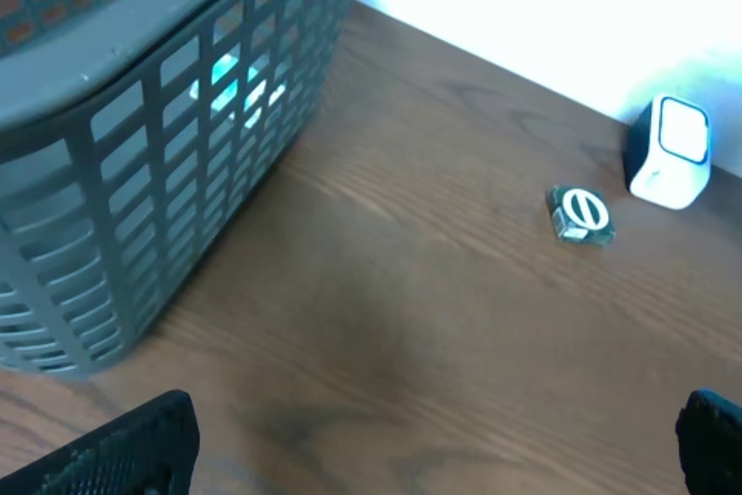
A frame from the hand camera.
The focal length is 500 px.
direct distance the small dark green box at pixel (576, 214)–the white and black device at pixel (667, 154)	6.2 in.
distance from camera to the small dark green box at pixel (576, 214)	21.4 in.
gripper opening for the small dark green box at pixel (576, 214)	2.8 in.
